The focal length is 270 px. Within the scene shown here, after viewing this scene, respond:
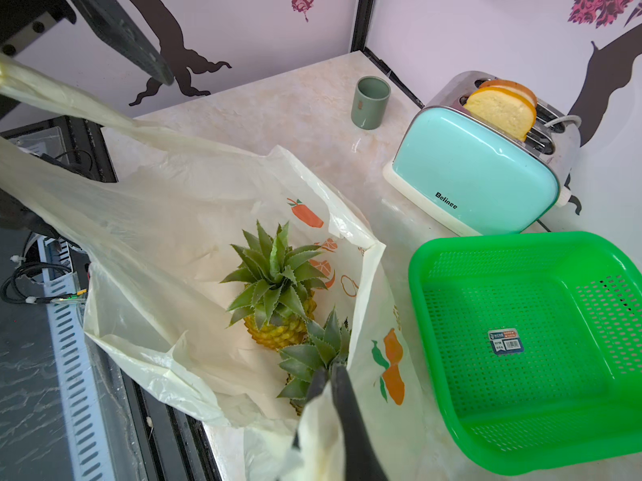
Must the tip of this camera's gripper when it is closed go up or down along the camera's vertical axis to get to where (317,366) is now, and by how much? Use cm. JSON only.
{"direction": "down", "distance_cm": 5.5}

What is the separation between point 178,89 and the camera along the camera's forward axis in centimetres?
67.0

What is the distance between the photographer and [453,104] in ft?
1.359

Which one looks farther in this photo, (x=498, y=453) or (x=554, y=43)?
(x=554, y=43)

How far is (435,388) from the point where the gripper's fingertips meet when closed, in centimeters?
29.7

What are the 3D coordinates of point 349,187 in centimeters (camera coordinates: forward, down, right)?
(56.4, -10.6, 6.0)

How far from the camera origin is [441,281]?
1.576 ft

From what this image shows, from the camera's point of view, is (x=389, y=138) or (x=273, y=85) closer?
(x=389, y=138)

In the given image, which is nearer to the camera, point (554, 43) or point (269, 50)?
point (554, 43)

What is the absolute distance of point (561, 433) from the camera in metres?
0.340

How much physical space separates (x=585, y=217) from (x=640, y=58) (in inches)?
10.18

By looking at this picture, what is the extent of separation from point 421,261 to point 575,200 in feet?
1.311

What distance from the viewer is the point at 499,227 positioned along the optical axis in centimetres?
45.7

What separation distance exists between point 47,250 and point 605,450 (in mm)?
822

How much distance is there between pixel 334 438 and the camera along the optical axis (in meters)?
0.069

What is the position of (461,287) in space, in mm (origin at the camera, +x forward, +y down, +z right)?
(480, 78, 252)

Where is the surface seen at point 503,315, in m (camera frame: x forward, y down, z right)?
(0.463, 0.120, 0.317)

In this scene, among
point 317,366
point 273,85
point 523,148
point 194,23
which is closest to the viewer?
point 317,366

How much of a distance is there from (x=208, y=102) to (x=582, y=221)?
2.803ft

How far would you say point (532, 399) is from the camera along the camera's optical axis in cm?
41.0

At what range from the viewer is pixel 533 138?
39.4 cm

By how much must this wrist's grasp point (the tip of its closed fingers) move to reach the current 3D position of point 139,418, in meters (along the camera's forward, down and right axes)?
(0.274, 0.171, -0.243)

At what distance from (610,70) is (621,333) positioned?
39.5cm

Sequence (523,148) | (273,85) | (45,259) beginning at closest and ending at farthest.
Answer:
(523,148) → (45,259) → (273,85)

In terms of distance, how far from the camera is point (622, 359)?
422mm

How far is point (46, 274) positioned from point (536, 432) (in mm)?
744

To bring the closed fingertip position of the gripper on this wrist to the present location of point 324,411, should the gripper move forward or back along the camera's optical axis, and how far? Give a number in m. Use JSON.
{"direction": "back", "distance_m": 0.023}
